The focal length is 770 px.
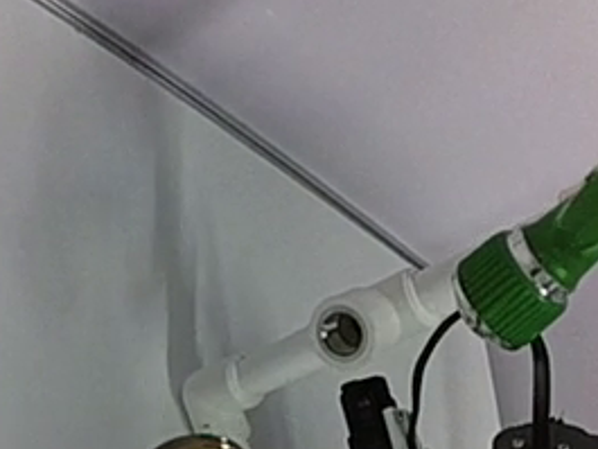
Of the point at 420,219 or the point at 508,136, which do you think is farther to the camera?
the point at 420,219

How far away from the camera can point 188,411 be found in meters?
0.470

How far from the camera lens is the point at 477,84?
699 millimetres

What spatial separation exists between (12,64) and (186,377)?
0.781 ft

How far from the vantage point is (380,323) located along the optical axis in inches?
15.14

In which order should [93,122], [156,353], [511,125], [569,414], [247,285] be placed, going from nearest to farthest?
[156,353] < [93,122] < [247,285] < [511,125] < [569,414]

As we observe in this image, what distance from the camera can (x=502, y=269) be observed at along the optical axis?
27.5cm

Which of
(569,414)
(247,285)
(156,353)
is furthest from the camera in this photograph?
(569,414)

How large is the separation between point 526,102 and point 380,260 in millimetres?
219

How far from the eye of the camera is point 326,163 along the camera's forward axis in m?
0.778

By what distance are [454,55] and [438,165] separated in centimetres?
15.0

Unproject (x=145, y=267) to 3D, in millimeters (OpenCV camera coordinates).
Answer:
(-101, 28, 502)

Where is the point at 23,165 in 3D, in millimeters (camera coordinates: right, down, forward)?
(-168, -39, 452)

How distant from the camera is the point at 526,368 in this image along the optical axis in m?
0.904

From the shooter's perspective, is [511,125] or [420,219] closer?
[511,125]

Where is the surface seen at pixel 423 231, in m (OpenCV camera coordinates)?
(0.143, 0.007, 0.883)

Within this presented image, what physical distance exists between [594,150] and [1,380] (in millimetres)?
642

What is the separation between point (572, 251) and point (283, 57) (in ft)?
1.431

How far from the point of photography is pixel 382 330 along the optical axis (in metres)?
0.385

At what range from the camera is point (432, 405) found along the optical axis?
75.0cm

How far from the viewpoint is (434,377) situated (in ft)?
2.561

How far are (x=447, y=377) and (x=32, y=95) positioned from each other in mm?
528

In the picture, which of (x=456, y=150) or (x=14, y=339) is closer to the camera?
(x=14, y=339)
